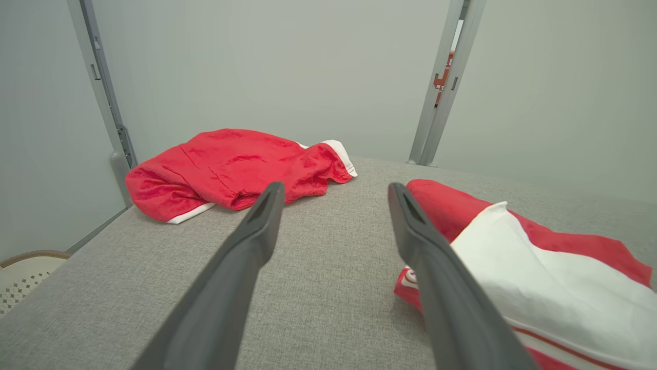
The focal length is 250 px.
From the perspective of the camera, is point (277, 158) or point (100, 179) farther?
point (100, 179)

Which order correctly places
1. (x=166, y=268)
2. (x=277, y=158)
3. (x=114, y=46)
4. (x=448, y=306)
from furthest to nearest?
(x=114, y=46) → (x=277, y=158) → (x=166, y=268) → (x=448, y=306)

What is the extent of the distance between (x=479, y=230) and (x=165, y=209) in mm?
313

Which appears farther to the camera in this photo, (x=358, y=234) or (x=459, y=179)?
(x=459, y=179)

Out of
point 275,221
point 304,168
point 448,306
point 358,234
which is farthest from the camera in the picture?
point 304,168

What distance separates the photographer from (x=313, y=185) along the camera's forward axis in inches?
13.87

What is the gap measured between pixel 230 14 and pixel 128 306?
691 mm

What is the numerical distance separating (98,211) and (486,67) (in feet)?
3.463

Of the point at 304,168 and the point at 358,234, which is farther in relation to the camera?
the point at 304,168

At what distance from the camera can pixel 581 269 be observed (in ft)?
0.531

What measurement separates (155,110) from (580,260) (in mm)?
994

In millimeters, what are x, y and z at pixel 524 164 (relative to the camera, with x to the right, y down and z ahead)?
(595, -39, 742)

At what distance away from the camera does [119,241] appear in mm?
262

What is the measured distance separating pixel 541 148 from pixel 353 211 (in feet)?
2.376

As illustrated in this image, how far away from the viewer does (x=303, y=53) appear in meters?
0.667

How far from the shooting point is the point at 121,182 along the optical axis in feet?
2.165

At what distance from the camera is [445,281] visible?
0.065 m

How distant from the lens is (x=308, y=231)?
281 millimetres

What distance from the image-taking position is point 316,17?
2.044 ft

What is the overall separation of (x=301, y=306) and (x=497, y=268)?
5.89 inches

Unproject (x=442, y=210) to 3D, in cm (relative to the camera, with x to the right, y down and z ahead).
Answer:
(12.2, 3.5, 26.6)

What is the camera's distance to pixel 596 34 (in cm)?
56.4

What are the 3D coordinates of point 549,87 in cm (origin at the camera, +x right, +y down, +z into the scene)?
(58.3, -23.7, 63.4)
